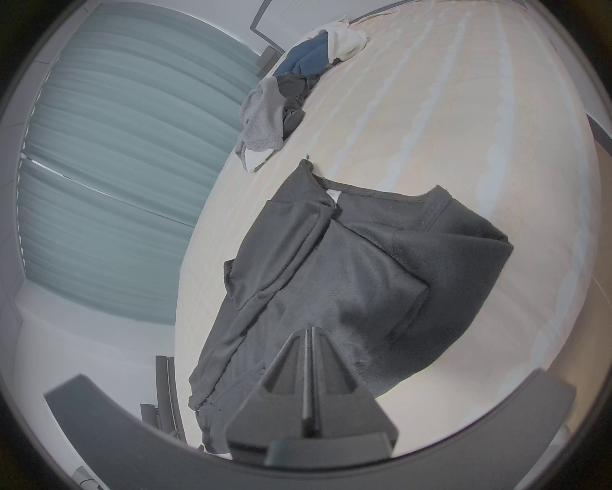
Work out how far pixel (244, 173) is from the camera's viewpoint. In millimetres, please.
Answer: Around 466 millimetres
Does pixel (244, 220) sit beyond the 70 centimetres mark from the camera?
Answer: Nope
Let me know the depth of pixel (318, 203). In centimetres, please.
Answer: Around 15.8 centimetres
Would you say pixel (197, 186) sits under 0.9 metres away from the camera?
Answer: Nope
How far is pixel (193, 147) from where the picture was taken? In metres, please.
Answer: Around 1.130 metres
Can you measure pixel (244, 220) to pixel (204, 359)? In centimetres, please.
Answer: Around 30.6 centimetres
